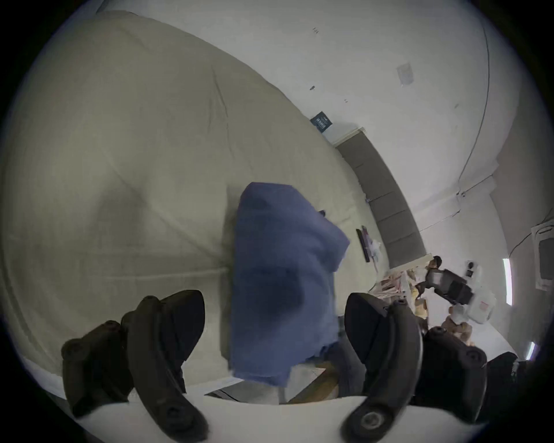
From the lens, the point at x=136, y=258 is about 8.9 centimetres away.
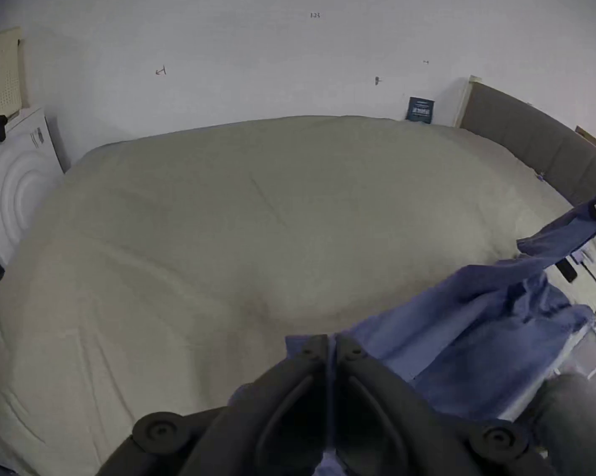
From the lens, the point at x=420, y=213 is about 46.6 centimetres away.
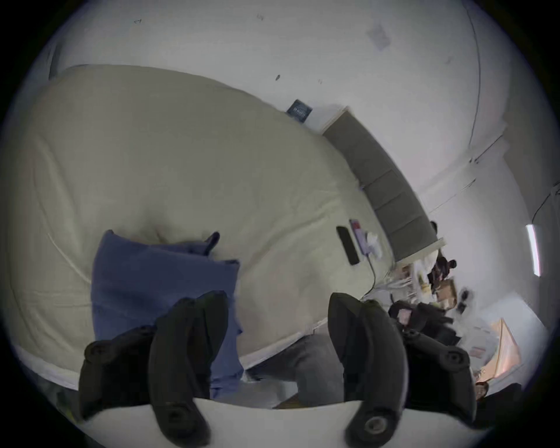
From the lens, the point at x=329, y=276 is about 42.5 centimetres away.
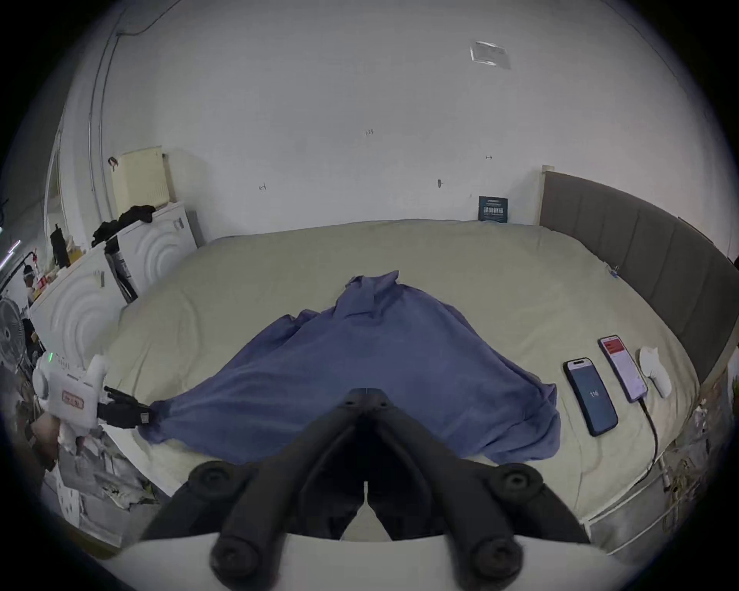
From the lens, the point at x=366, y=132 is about 87.9 centimetres away.
